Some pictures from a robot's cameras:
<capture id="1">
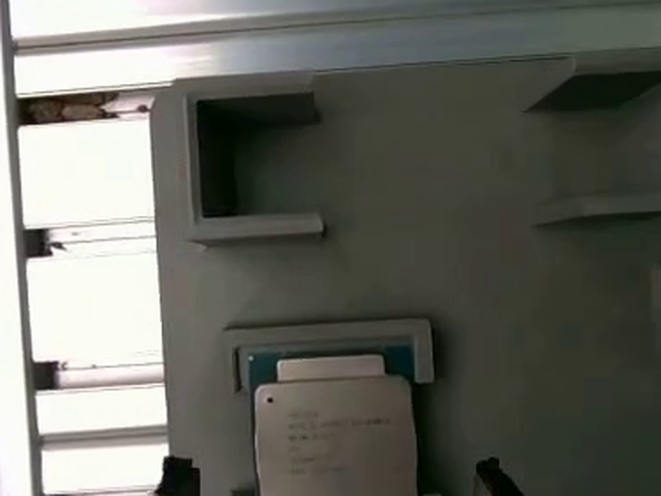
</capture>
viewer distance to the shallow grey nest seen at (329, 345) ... 18.9 cm
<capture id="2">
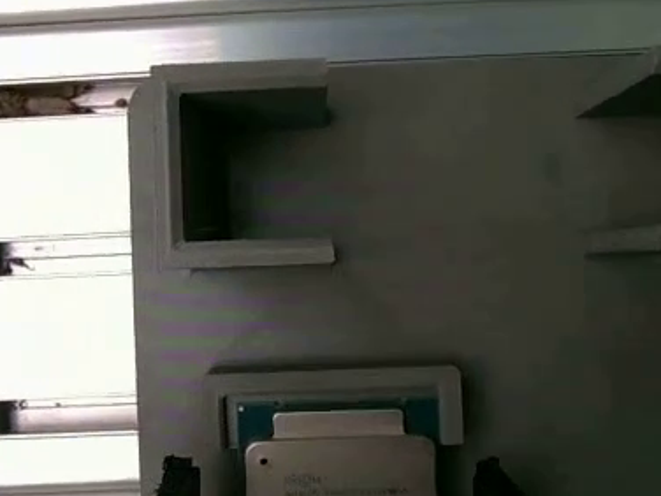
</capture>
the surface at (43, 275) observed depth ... 17.1 cm
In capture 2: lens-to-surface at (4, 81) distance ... 17.2 cm
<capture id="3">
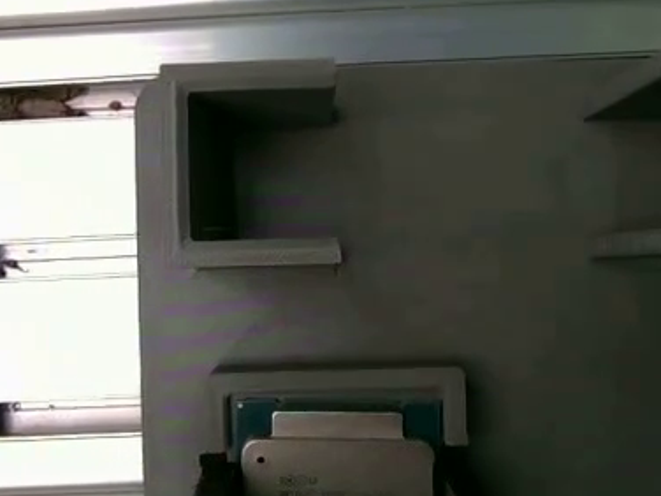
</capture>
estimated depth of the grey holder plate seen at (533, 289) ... 16.7 cm
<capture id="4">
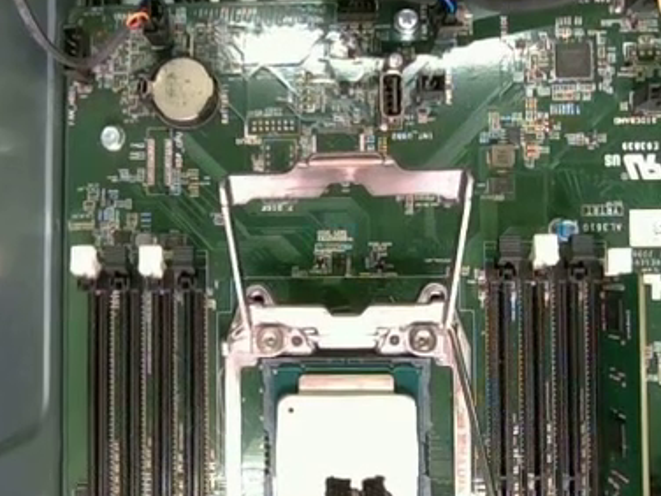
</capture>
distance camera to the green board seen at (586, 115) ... 22.4 cm
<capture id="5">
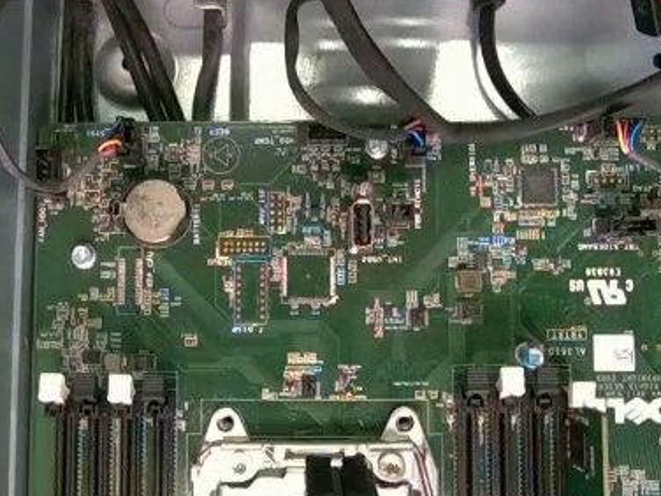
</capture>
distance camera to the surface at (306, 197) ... 22.9 cm
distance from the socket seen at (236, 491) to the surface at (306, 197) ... 9.5 cm
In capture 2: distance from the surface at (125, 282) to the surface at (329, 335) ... 5.3 cm
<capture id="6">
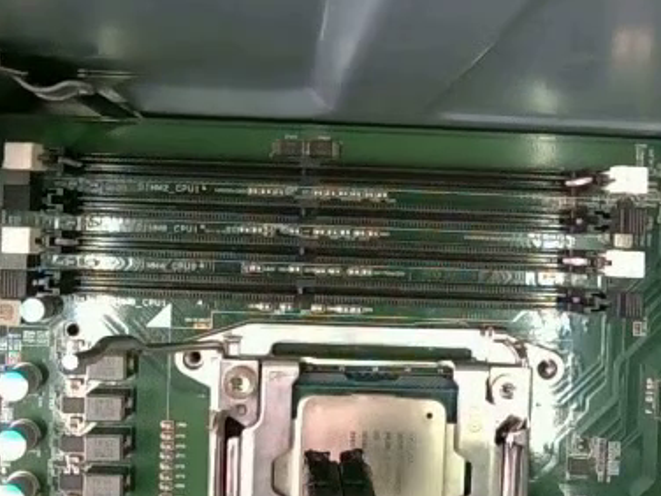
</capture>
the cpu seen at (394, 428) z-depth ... 18.1 cm
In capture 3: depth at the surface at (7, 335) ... 17.1 cm
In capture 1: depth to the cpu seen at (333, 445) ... 18.5 cm
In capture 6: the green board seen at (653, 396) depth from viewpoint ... 19.5 cm
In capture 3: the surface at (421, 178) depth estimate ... 16.8 cm
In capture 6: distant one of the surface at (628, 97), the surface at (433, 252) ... The surface at (433, 252)
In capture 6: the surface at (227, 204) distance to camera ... 18.5 cm
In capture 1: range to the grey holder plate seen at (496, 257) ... 20.1 cm
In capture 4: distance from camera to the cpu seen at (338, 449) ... 21.2 cm
